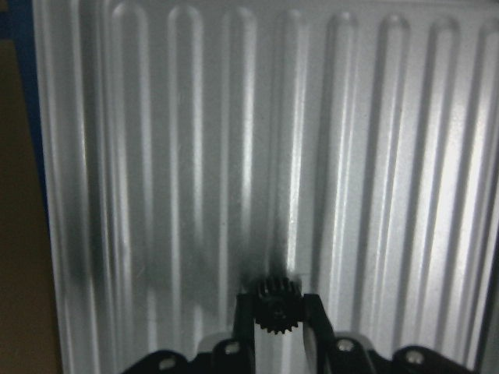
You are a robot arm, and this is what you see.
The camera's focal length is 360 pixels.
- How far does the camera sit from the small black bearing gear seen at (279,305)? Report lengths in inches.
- Around 5.8 in
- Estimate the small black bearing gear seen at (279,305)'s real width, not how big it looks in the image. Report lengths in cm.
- Around 1.9 cm
